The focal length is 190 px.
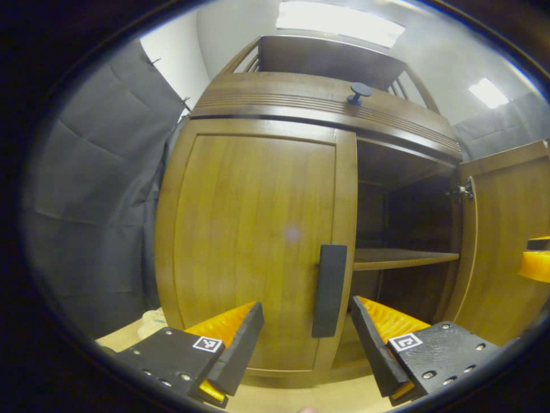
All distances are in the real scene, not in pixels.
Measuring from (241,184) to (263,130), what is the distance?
0.088 ft

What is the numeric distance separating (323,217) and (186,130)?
0.238ft

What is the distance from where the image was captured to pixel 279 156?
0.07 m

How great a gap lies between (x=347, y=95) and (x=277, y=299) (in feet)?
0.36

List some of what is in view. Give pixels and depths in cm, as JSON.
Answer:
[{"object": "shoe cabinet", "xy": [330, 109], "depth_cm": 7.1}]

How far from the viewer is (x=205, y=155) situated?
6.6 centimetres

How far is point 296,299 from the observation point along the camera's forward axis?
57 mm

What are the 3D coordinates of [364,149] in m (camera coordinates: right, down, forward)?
(0.045, -0.033, 0.081)

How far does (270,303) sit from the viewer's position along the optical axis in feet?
0.19

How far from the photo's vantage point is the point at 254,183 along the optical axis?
0.06 meters

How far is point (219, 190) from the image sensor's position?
0.207 feet

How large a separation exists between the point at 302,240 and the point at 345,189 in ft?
0.09

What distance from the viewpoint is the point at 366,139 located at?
0.07 metres

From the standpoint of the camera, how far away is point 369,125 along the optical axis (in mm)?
68

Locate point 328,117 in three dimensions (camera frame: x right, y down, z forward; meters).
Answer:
(0.022, -0.044, 0.069)
